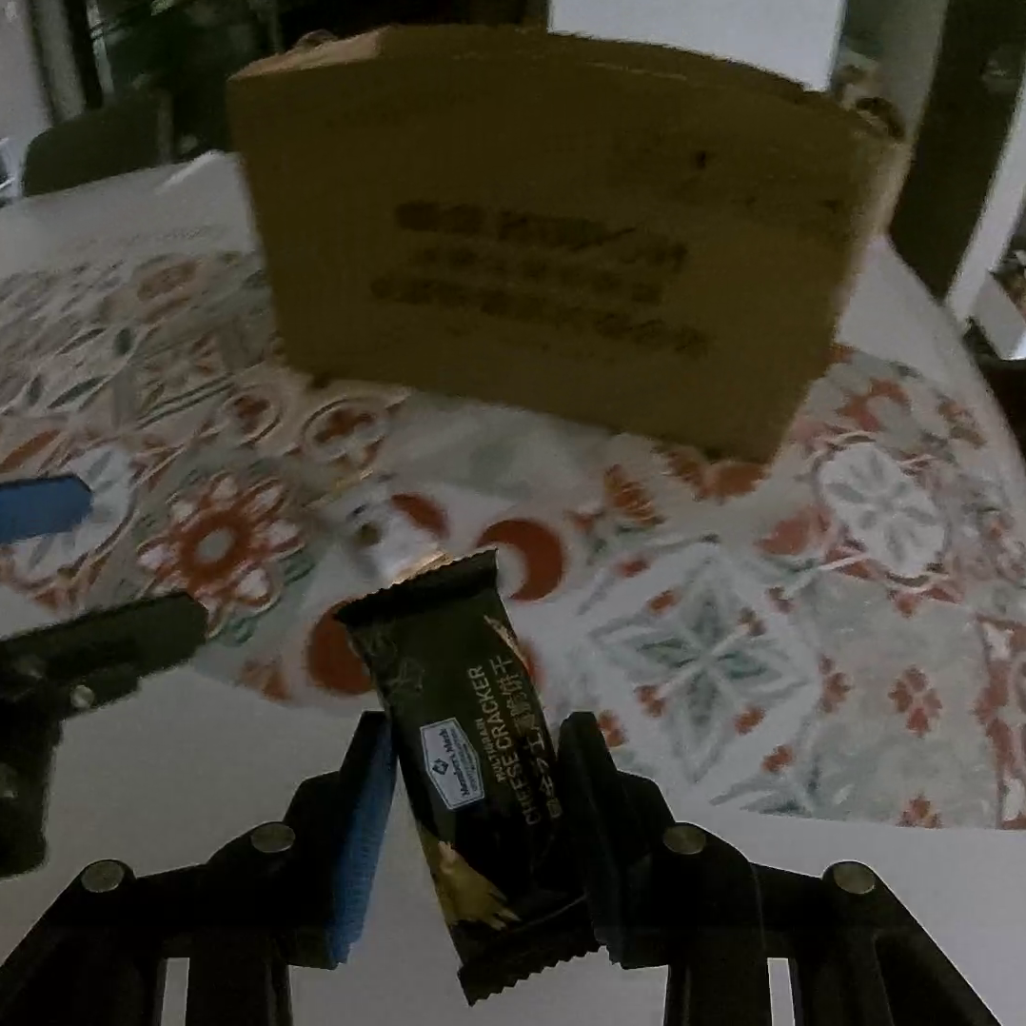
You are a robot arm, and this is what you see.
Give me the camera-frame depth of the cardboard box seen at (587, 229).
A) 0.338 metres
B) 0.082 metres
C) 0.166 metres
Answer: C
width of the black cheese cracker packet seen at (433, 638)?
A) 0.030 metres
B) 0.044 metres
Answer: A
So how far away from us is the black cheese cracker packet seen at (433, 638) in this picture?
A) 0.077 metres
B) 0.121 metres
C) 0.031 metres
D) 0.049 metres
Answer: B
